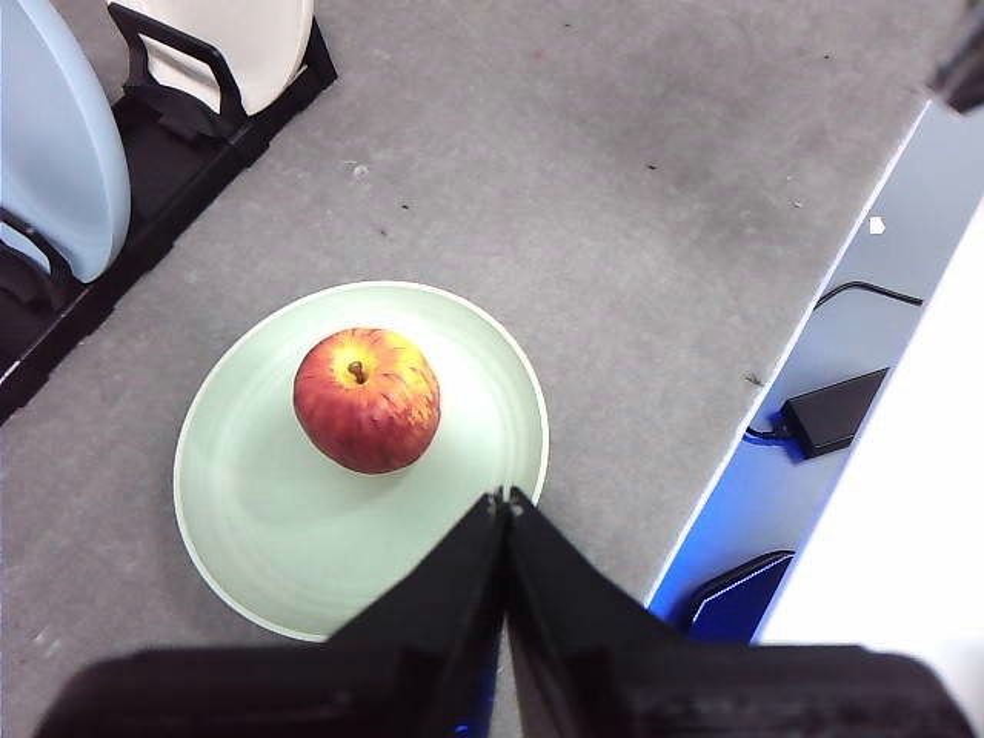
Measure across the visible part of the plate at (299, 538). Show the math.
True span ~ 19.9 cm
Endpoints: (188, 548), (511, 337)
Apparent span = sqrt((511 - 188)**2 + (548 - 337)**2) = 386 px
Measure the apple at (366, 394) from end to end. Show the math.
True span ~ 7.2 cm
Endpoints: (366, 328), (366, 472)
Apparent span = 472 - 328 = 144 px
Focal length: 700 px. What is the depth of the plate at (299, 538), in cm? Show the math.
Distance from the camera = focal length * true span / apparent span = 700 * 19.9 / 386 = 36.1 cm
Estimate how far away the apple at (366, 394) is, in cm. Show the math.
Distance from the camera = focal length * true span / apparent span = 700 * 7.2 / 144 = 35.0 cm
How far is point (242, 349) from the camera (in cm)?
40.3
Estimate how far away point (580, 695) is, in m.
0.07
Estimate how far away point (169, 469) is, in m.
0.40
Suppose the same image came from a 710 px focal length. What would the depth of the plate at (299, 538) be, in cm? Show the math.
Distance from the camera = focal length * true span / apparent span = 710 * 19.9 / 386 = 36.6 cm
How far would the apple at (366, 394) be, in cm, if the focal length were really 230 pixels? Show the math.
Distance from the camera = focal length * true span / apparent span = 230 * 7.2 / 144 = 11.5 cm
